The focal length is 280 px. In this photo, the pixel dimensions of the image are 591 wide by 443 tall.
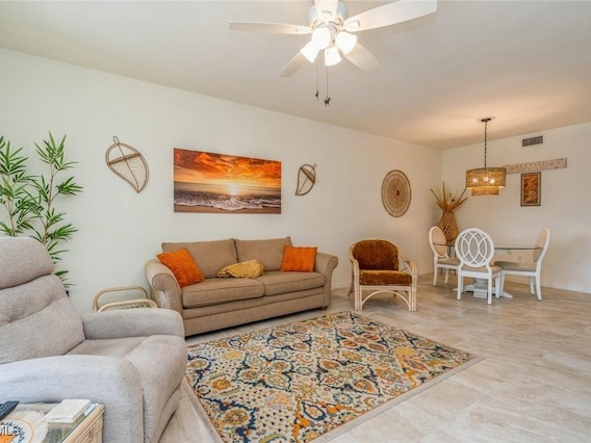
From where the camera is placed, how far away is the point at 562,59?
2.83 m

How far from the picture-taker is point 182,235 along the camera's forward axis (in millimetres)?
3418

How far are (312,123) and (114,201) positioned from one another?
3.04m

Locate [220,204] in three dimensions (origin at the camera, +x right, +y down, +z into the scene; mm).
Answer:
(-995, -225, 3661)

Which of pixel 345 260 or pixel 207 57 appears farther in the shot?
pixel 345 260

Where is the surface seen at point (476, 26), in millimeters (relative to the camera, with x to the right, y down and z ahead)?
(1414, -1536, 2310)

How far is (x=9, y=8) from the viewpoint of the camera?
1976 mm

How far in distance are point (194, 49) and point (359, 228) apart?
3748mm

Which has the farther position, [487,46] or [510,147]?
[510,147]

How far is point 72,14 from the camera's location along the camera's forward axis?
204 centimetres

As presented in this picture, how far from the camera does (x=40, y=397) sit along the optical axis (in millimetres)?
1007

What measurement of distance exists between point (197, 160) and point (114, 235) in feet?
4.16

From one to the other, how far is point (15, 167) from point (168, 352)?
7.45 feet

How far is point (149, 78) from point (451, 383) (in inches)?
157

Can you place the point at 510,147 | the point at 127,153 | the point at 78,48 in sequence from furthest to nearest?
the point at 510,147 > the point at 127,153 > the point at 78,48

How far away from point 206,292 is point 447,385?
6.82 ft

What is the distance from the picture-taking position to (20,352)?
119 cm

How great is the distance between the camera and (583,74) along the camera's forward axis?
3.14 metres

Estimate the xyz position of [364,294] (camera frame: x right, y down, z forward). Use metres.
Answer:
(1.06, 1.13, 4.45)

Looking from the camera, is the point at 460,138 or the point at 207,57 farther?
the point at 460,138

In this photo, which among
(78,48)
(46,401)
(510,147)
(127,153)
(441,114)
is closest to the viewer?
(46,401)

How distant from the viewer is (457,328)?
313cm

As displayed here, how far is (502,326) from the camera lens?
3199 mm
